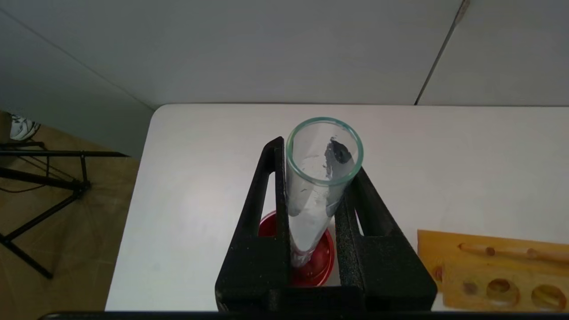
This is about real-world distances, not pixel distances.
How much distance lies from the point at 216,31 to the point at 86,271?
1.432 meters

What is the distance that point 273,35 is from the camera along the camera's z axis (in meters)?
0.269

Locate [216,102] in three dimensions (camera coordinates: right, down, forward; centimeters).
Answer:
(-9.9, -8.5, 43.6)

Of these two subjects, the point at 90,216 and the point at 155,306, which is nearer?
the point at 155,306

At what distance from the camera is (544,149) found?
12.90 inches

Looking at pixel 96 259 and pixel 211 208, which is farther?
pixel 96 259

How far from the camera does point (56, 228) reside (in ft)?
4.522

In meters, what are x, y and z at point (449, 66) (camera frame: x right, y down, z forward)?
(0.169, -0.092, 0.286)

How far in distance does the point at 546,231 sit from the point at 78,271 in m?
1.609

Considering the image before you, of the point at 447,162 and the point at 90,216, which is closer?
the point at 447,162

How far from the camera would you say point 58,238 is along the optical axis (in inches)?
53.45

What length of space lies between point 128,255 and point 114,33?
0.960ft

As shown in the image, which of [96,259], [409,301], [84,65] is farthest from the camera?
[96,259]

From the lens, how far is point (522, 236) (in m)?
0.308

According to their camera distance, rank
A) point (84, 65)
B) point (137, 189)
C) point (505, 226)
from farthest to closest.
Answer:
point (137, 189) > point (84, 65) > point (505, 226)

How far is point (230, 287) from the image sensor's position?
0.069 m

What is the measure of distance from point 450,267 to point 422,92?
0.200 metres

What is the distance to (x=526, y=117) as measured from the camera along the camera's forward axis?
34.1 centimetres

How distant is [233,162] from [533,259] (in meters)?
0.361

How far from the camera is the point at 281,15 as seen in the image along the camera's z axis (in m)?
0.241

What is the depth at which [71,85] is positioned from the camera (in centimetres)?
42.9

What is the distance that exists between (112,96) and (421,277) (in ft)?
1.670

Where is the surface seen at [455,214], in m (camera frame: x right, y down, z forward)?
(0.201, 0.065, 0.329)
